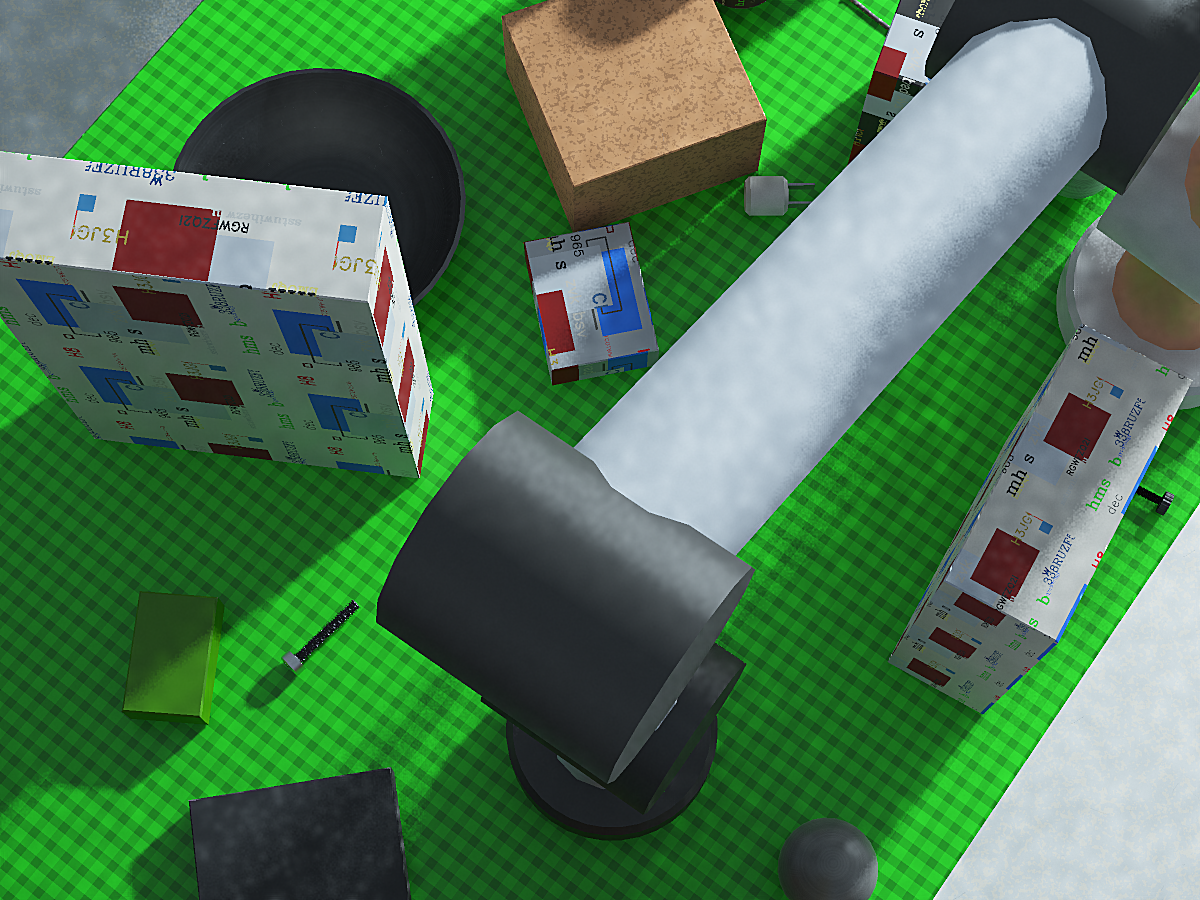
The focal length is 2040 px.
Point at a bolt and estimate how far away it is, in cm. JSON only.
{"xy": [316, 640], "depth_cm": 121.7}
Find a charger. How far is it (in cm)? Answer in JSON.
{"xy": [771, 195], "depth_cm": 129.0}
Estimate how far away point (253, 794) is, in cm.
118.0
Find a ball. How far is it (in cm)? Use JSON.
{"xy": [827, 862], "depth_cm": 113.4}
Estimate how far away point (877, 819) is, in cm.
119.7
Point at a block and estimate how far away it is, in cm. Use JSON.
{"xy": [173, 658], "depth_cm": 119.9}
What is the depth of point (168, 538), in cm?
124.7
